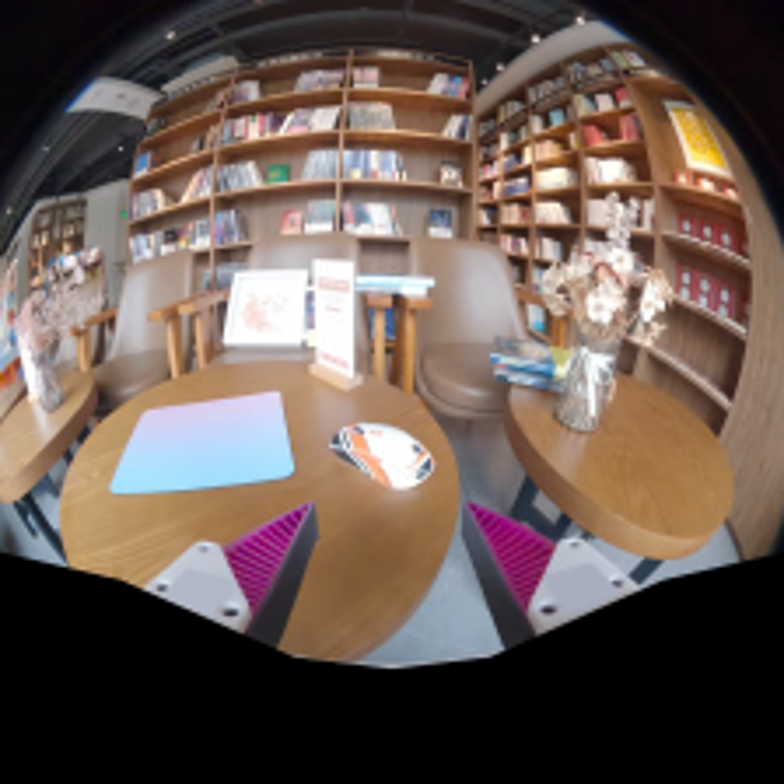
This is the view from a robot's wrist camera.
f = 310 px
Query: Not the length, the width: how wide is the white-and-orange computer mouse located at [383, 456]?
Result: Roughly 5.9 cm
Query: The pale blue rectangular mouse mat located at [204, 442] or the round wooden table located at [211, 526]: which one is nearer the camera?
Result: The round wooden table
